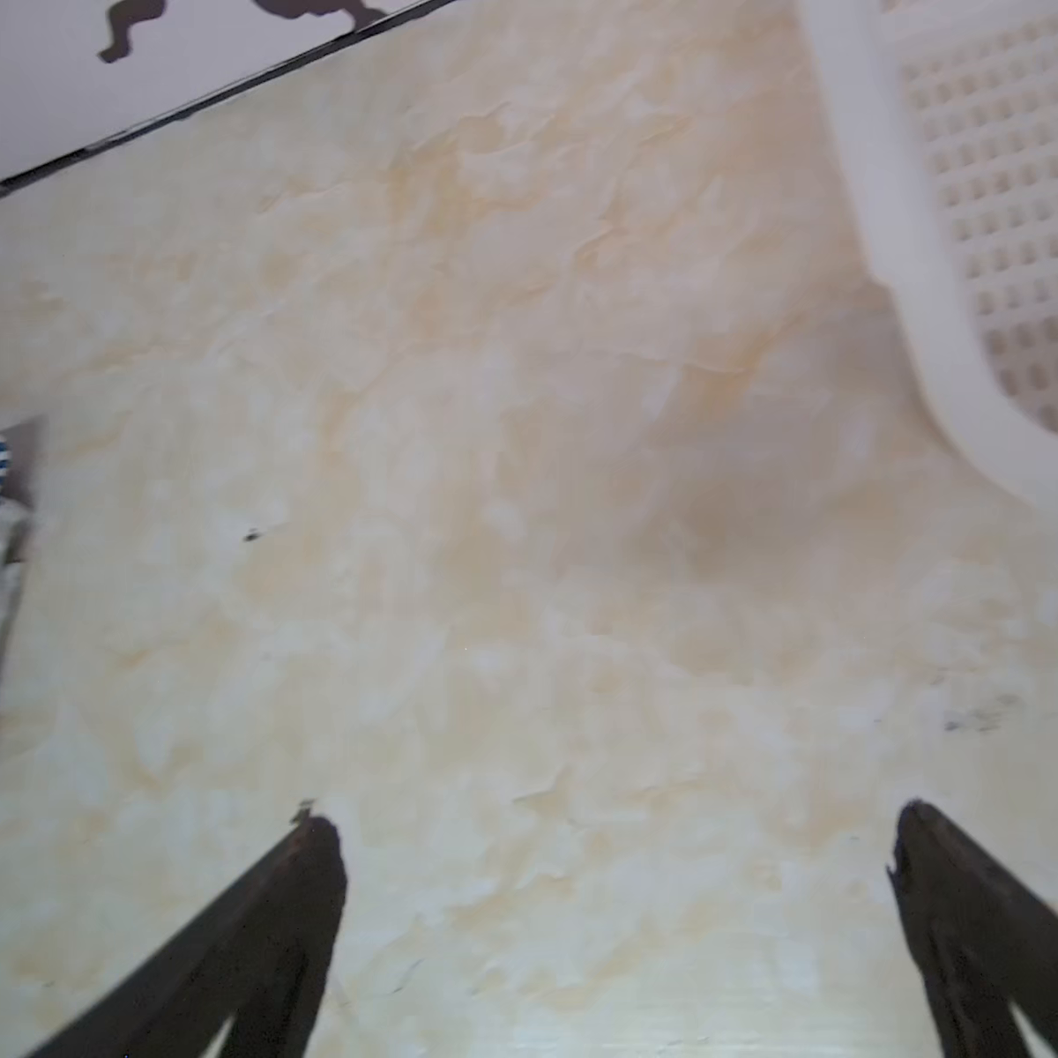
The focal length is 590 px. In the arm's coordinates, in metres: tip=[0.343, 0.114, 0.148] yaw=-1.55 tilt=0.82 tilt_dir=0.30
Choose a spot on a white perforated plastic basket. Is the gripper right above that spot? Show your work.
White perforated plastic basket: pixel (939, 367)
Spot straight below the gripper: (716, 766)
Gap right in the image ≈ 0.067 m
Gap up in the image ≈ 0.085 m
Image right, in the arm's axes = (cos(yaw), sin(yaw)) = (cos(-1.55), sin(-1.55)) = (0.021, -1.000)
Image up, in the arm's axes = (-sin(yaw), cos(yaw)) = (1.000, 0.021)
Move = gap right × image right + gap up × image up = 0.067 × (0.021, -1.000) + 0.085 × (1.000, 0.021) = (0.086, -0.065) m
Target = tip + move = (0.343, 0.114) + (0.086, -0.065) = (0.429, 0.049) m
Length of the move = √(0.086² + (-0.065)²) = 0.108 m
Lined up (within 0.02 m)? 0.108 ≥ 0.02, so no
